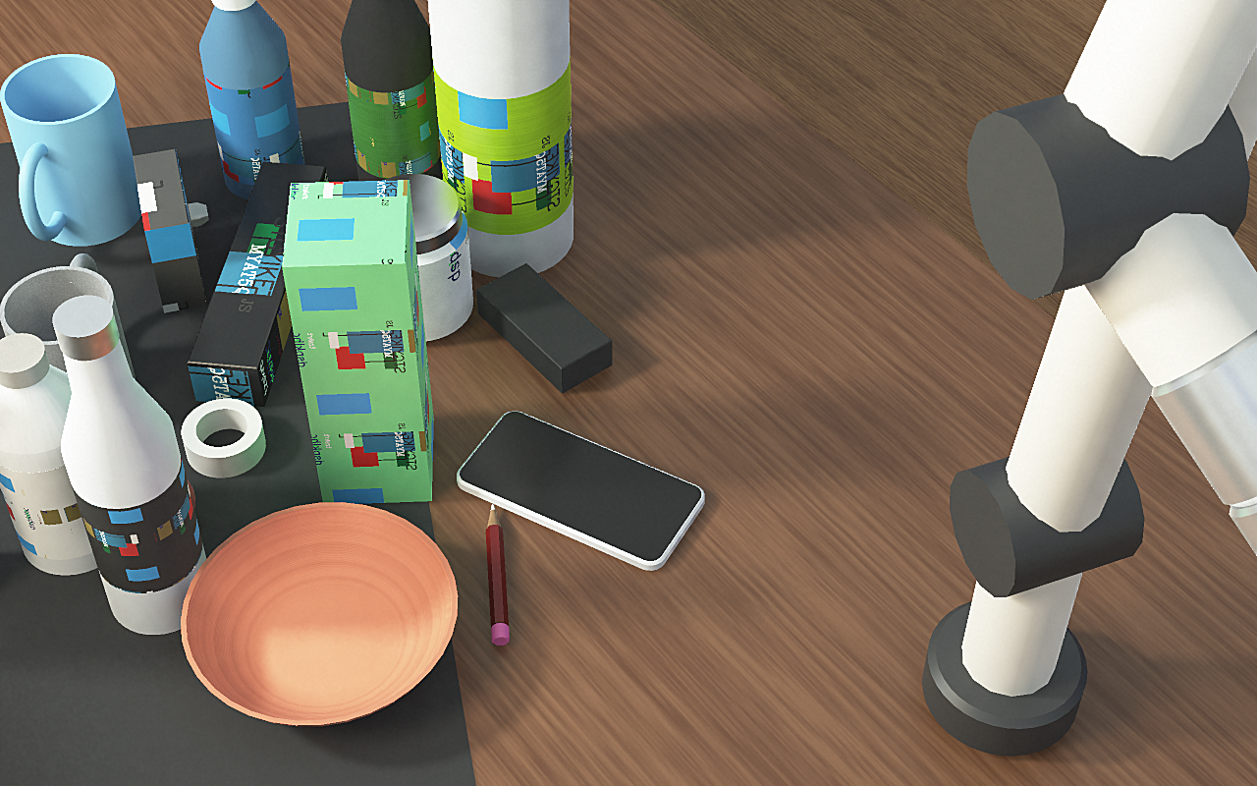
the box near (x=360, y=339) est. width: 7.3 cm
